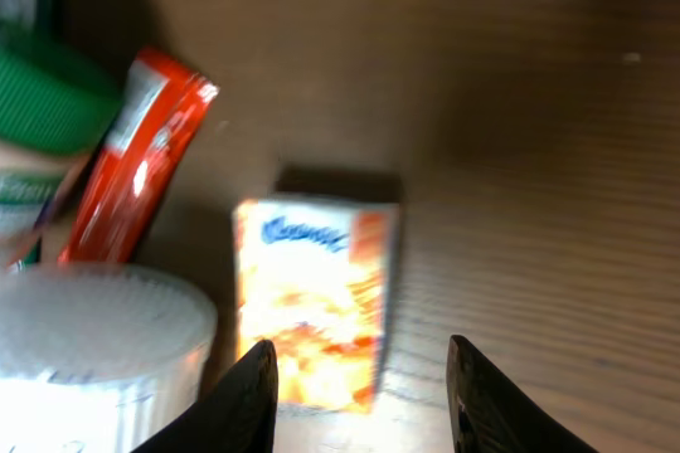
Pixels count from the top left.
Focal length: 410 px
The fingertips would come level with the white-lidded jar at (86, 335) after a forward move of 0.028m.
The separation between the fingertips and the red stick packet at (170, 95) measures 0.128m.
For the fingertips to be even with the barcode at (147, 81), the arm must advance 0.093m.
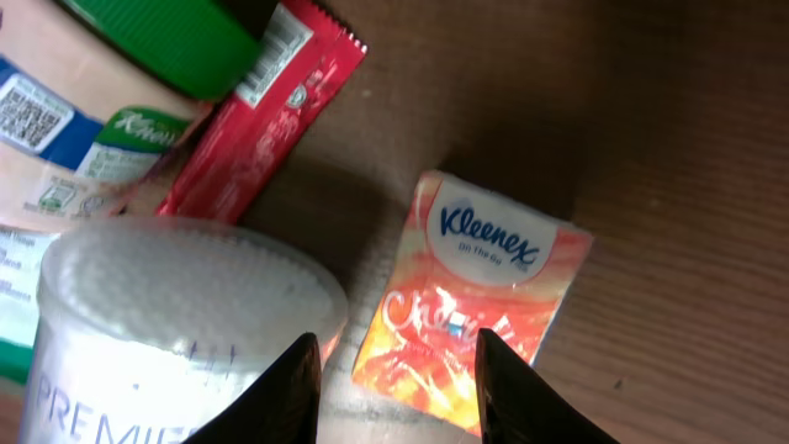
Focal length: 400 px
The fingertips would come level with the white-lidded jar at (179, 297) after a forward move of 0.014m.
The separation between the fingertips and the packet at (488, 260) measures 0.042m.
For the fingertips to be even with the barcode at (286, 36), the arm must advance 0.077m.
